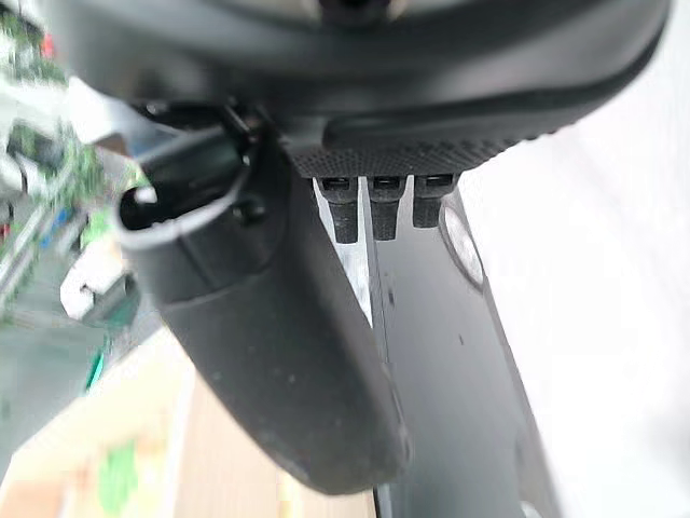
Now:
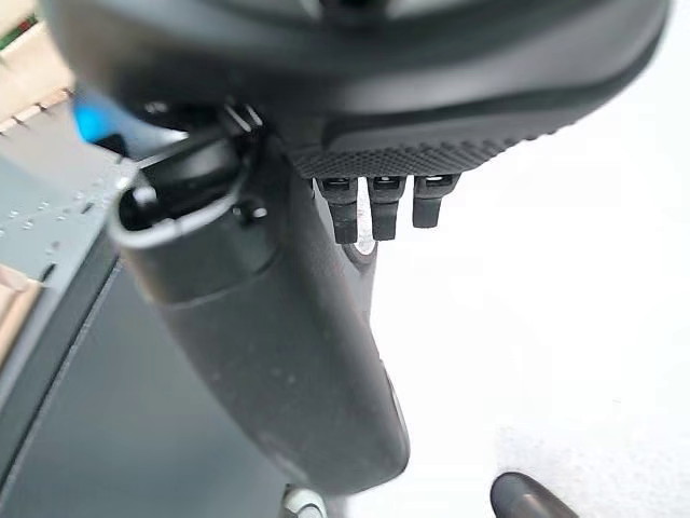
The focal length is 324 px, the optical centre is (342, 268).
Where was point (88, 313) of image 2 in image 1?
hidden
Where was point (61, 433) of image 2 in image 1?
hidden
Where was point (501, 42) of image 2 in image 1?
on the gripper
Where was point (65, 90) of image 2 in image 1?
hidden
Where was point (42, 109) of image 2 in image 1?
hidden
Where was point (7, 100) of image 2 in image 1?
hidden
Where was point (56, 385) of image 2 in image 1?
hidden
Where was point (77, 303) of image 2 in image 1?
hidden
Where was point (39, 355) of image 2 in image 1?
hidden
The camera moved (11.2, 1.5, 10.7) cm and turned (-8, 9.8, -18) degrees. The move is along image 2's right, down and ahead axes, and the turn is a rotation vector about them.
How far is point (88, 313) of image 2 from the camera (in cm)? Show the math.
Match in image 1: hidden, so can't triangulate
Depth by eye ~ 19.3 cm
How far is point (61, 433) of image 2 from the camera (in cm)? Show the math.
Match in image 1: hidden, so can't triangulate
Depth by eye ~ 17.4 cm
